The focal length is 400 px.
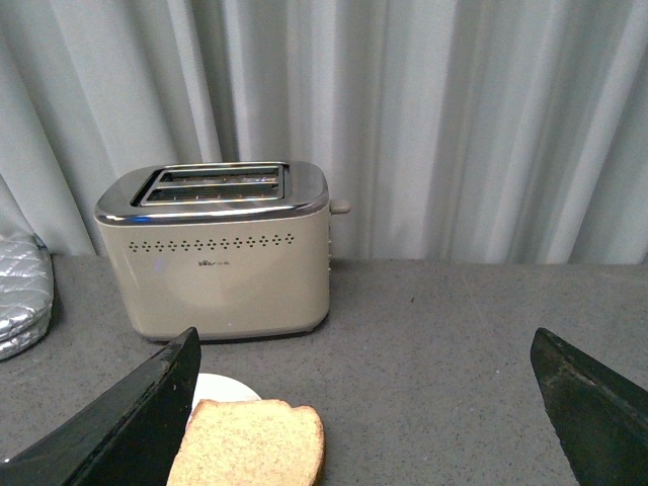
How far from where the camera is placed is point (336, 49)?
20.32 inches

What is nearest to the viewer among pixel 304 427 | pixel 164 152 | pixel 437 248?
pixel 304 427

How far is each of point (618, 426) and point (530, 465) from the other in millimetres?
358

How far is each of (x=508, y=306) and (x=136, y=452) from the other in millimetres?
570

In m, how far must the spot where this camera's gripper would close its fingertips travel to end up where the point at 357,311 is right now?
0.460

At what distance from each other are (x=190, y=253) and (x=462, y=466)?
0.333 m

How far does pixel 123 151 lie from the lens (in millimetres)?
587

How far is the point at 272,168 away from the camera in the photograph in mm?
513

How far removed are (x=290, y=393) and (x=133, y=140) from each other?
41.6cm

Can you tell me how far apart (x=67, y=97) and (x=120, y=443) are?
66.8 centimetres

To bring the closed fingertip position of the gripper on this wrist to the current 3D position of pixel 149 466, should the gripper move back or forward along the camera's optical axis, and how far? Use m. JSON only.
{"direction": "back", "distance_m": 0.024}

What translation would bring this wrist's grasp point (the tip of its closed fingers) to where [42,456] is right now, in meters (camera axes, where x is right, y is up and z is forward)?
(-0.051, -0.009, -0.040)

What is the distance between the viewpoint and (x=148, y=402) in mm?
75

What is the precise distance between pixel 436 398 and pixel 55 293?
0.559 meters

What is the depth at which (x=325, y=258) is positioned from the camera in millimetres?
473

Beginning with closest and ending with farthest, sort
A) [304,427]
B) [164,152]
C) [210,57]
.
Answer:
[304,427]
[210,57]
[164,152]

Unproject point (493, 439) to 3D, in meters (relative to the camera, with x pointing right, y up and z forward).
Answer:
(0.163, -0.185, 0.385)

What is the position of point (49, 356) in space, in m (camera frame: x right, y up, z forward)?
(-0.336, -0.133, 0.487)

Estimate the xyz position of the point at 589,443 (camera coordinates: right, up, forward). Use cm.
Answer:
(5.3, -4.0, 8.0)

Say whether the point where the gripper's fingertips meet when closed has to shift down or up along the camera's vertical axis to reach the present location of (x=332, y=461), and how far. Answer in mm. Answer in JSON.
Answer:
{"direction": "down", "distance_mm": 175}

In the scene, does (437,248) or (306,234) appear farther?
(437,248)

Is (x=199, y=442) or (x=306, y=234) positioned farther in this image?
(x=306, y=234)

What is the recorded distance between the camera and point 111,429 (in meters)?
0.066

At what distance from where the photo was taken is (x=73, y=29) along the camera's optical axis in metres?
0.500

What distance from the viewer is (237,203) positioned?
42.0 centimetres

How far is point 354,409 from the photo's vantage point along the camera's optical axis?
1.371 ft

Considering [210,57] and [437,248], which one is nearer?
[210,57]
